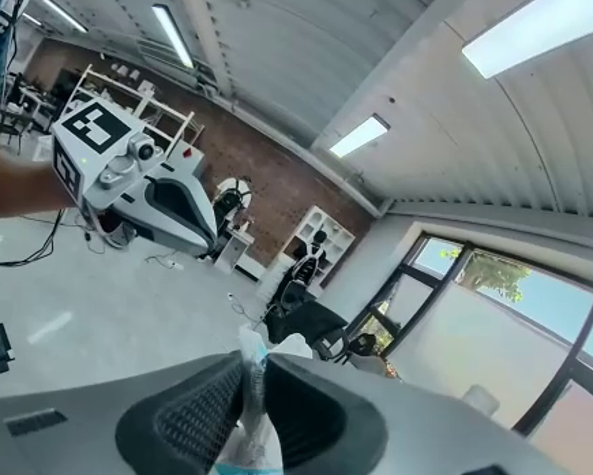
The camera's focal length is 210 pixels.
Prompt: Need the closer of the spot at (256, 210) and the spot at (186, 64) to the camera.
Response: spot at (186, 64)

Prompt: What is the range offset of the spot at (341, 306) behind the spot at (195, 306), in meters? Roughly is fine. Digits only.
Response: 1.7

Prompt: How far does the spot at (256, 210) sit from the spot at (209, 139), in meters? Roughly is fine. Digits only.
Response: 1.9

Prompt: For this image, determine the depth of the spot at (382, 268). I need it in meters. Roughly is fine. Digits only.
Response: 3.7

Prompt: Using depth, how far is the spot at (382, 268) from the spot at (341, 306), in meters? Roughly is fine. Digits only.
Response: 1.1

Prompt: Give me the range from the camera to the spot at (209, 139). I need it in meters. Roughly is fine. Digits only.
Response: 4.0

